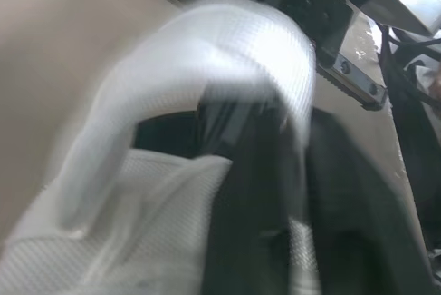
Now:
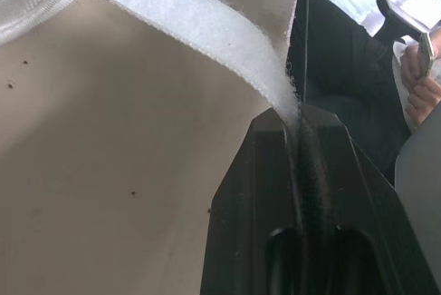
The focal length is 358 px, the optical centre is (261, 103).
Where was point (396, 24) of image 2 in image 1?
[413, 47]
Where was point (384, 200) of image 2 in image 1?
on the gripper
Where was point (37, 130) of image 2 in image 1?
out of view
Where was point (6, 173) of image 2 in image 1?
out of view
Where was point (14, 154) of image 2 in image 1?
out of view
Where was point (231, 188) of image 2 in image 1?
on the gripper
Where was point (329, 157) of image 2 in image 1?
on the gripper
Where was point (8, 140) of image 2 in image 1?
out of view
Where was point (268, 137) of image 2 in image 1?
on the gripper
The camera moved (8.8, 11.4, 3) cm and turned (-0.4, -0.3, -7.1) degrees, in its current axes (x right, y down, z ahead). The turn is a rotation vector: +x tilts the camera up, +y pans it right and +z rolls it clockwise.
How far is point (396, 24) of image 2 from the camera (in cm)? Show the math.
In image 1: (413, 47)
Lens distortion: small
With the camera's turn undone = (413, 47) rotated by (0.4, 0.3, 7.1) degrees = (421, 64)
Disparity in y = 64 − 24 = 40 px
Pixels from centre = 64 − 103 = -39 px
Depth = (focal length × move down − pixels from centre × move ahead) ÷ disparity = (358 × 11.4 − (-39) × 3) ÷ 40 = (4081.2 − (-117)) ÷ 40 = 4198.2 ÷ 40 = 105.0 cm
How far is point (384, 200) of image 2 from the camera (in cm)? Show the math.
In image 1: it moves with the camera, so can't triangulate
Estimated depth ≈ 6.3 cm
